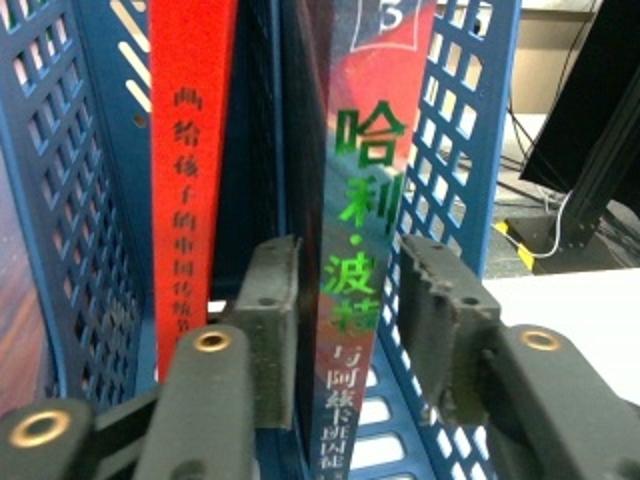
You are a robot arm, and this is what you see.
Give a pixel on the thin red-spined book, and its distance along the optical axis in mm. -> column 191, row 171, 68 millimetres
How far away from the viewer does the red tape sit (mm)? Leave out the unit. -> not visible
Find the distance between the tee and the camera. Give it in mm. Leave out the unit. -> no tee in this image
